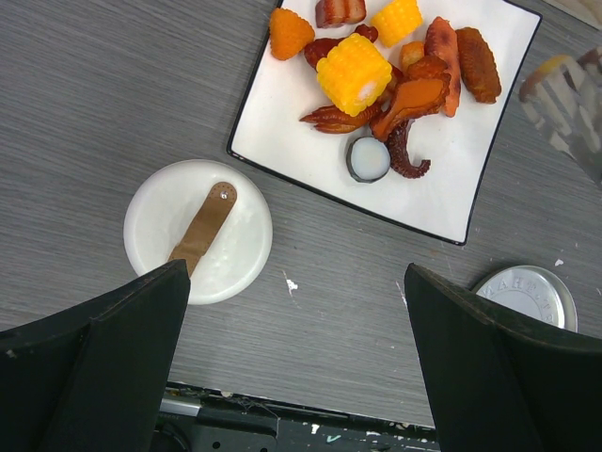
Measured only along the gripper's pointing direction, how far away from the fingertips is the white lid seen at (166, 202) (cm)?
9.4 centimetres

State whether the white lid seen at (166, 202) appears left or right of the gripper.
left

